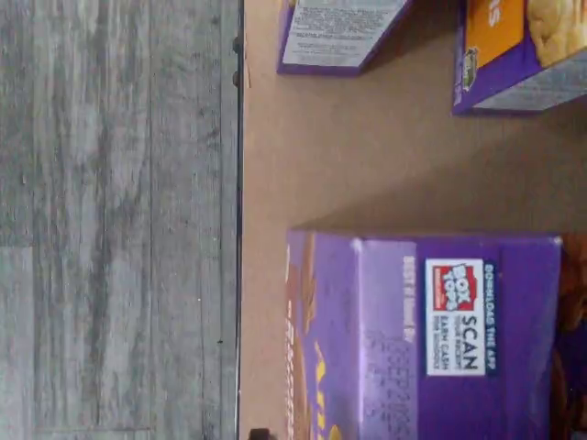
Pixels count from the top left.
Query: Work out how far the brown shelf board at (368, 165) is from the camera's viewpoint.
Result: roughly 32.2cm
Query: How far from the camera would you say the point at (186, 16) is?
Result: roughly 37.8cm
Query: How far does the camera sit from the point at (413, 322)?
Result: roughly 11.8cm
